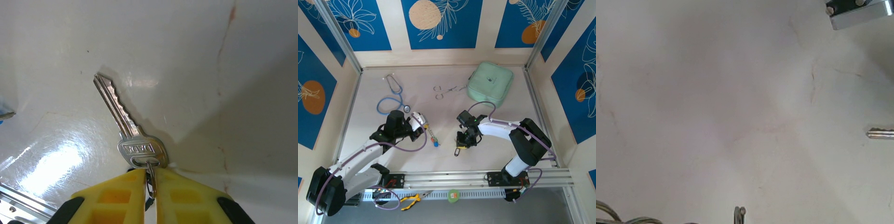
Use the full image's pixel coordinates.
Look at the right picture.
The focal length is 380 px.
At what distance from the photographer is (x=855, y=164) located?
248 millimetres

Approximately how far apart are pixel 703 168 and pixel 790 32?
5.51 inches

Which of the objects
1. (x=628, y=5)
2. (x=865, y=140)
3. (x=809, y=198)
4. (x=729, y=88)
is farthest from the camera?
(x=628, y=5)

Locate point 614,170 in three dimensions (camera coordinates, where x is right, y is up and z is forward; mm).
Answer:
(-89, -40, 256)

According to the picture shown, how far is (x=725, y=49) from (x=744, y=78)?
35 mm

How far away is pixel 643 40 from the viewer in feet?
1.065

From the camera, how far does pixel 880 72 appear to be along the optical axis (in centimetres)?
29.0

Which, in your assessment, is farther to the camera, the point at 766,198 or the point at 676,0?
the point at 676,0

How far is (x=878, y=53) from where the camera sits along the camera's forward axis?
0.985ft

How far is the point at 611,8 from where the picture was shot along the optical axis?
1.154 feet

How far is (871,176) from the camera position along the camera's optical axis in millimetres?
243

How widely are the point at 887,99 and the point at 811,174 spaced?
0.082 metres

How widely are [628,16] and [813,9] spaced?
0.544 ft

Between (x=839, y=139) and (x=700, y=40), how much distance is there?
0.469ft

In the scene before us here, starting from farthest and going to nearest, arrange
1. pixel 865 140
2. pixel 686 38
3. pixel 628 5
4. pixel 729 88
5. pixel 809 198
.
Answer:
pixel 628 5, pixel 686 38, pixel 729 88, pixel 865 140, pixel 809 198

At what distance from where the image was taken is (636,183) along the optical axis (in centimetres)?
25.0

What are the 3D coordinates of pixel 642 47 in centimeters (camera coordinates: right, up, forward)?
(-8.7, 5.4, 32.0)

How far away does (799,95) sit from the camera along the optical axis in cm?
28.2

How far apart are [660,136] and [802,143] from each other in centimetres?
10.0

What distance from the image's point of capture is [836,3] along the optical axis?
22.8 cm

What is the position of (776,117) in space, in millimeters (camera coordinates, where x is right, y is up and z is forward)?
(23, -4, 273)

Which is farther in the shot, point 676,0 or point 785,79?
point 676,0

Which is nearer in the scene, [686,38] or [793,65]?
[793,65]
